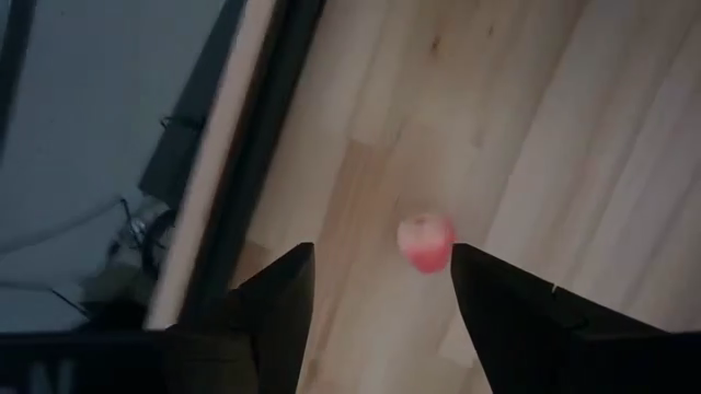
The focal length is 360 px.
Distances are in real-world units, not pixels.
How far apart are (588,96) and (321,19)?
0.492 feet

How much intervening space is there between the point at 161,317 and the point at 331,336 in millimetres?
97

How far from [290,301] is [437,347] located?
16.2cm

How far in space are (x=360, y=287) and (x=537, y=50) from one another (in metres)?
0.162

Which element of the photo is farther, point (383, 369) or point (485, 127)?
point (383, 369)

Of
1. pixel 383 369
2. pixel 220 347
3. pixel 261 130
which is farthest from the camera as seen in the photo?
pixel 383 369

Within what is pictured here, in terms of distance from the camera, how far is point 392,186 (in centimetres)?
20.0

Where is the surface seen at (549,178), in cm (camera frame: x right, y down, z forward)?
(10.9, -1.2, 19.5)

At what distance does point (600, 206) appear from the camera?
0.196 m

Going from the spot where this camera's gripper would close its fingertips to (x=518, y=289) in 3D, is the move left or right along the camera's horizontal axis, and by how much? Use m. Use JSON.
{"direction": "right", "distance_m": 0.024}

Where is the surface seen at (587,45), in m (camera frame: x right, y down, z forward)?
(0.124, -0.082, 0.186)

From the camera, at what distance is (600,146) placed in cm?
19.2

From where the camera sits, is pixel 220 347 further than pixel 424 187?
No

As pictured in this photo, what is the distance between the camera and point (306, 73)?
0.195 m

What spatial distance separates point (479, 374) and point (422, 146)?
14.1cm

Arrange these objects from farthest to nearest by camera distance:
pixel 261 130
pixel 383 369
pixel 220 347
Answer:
pixel 383 369 → pixel 261 130 → pixel 220 347

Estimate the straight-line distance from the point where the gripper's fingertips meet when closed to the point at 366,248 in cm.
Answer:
9.6

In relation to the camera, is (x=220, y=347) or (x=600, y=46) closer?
(x=220, y=347)

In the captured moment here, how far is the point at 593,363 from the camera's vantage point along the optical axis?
5.3cm

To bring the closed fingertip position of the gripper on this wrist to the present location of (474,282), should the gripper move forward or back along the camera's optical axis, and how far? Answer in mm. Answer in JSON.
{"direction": "back", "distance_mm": 19}

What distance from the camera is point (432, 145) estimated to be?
19.6 centimetres

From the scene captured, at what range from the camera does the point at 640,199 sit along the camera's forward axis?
0.194 m

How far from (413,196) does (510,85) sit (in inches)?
3.12

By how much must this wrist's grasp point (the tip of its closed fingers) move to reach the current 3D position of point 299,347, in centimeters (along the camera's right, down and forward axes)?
(-2.3, 1.7, -2.3)

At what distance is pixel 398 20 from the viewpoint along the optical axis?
0.620 ft

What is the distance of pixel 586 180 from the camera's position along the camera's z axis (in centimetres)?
19.4

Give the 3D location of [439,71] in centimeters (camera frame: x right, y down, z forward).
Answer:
(4.7, -7.0, 19.1)
